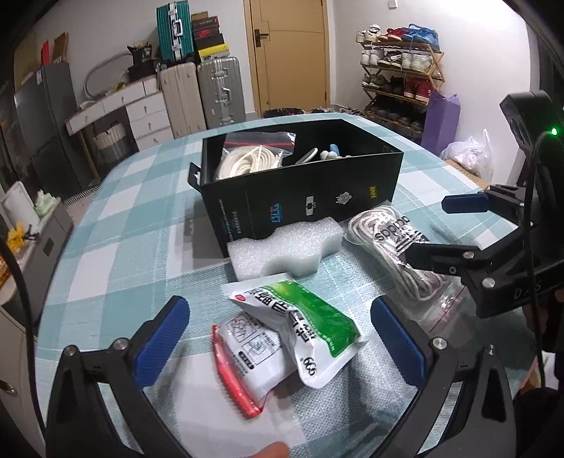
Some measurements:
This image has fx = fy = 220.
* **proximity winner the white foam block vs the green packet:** the green packet
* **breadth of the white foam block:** 1.6 in
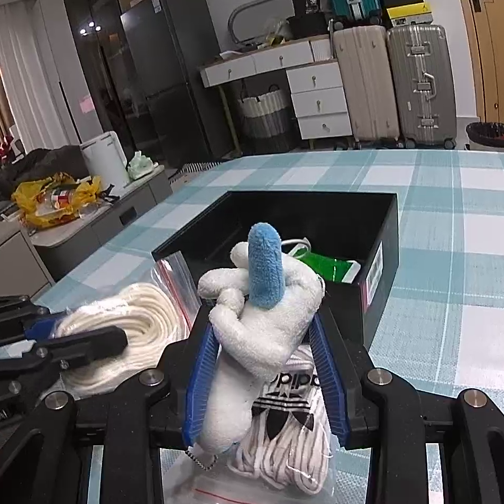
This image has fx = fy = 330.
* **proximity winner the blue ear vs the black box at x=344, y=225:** the blue ear
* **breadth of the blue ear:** 0.4 in
